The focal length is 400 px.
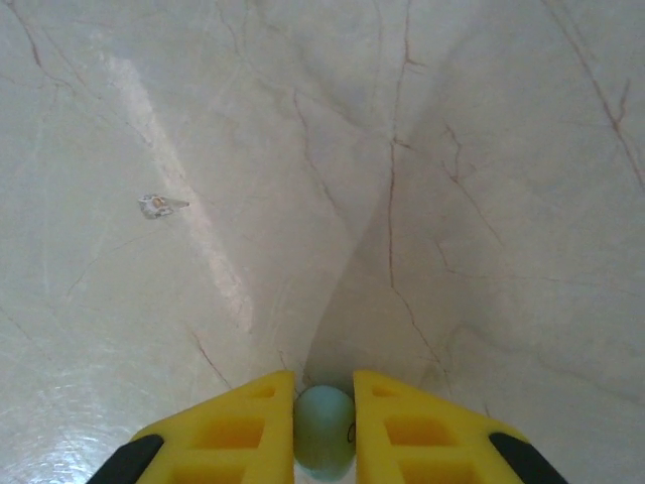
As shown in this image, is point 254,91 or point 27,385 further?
point 27,385

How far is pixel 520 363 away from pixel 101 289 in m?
0.099

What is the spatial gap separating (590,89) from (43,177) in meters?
0.114

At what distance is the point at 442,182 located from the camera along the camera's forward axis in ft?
0.257

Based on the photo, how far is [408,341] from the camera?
0.089 metres

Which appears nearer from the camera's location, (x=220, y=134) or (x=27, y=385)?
(x=220, y=134)

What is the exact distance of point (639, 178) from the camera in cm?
7.3

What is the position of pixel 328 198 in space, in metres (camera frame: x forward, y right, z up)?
(0.082, 0.002, 0.009)

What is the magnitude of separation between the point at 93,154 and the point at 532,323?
102 millimetres

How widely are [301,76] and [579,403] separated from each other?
9.3 centimetres

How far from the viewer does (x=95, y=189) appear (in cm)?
8.9

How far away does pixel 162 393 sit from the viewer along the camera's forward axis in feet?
0.337

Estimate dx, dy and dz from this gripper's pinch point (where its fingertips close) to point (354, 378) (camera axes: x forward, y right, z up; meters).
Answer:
(-0.007, 0.006, 0.006)

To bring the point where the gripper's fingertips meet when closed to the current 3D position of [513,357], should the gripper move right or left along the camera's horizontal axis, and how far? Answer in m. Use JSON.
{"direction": "right", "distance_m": 0.042}

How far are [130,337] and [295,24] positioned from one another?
8.2 cm

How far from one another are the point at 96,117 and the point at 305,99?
4.5cm

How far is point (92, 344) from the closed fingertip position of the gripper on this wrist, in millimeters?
61

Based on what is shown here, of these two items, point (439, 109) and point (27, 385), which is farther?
point (27, 385)

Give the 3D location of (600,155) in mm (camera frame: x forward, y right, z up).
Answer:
(73, 53, 16)

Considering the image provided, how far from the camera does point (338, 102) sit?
7.7 centimetres

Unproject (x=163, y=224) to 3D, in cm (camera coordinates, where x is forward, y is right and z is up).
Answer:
(8.9, -3.5, 0.4)

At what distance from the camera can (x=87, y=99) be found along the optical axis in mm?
83

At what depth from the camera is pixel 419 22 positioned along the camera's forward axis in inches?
2.79

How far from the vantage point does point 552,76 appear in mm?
70
